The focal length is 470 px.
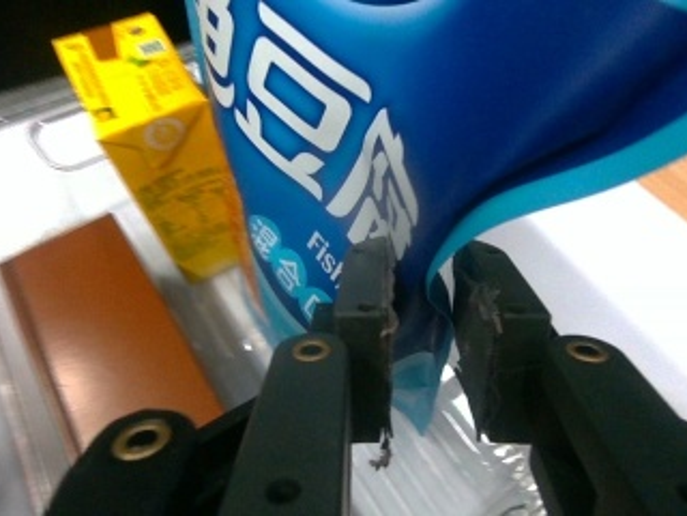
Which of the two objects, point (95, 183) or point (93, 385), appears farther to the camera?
point (95, 183)

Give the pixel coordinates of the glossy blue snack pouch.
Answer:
(436, 119)

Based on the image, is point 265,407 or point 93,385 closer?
point 265,407

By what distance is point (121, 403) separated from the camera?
0.166 m

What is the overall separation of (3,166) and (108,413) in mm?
227

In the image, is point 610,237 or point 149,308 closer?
point 149,308

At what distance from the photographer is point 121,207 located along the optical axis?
292 millimetres

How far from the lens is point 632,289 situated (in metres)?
0.255

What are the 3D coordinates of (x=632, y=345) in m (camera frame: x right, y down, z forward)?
(0.154, 0.046, 0.237)

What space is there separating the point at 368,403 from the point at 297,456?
0.027m

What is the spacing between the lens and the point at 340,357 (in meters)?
0.071

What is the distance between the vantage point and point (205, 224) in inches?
8.91

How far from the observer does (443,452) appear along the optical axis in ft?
0.698

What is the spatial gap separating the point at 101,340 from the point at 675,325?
0.916ft

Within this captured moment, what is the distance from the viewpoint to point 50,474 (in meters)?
0.213

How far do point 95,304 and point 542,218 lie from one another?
0.244 meters

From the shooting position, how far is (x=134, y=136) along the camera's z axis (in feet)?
0.577

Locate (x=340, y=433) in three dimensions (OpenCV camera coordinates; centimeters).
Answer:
(0.0, 2.1, 5.7)
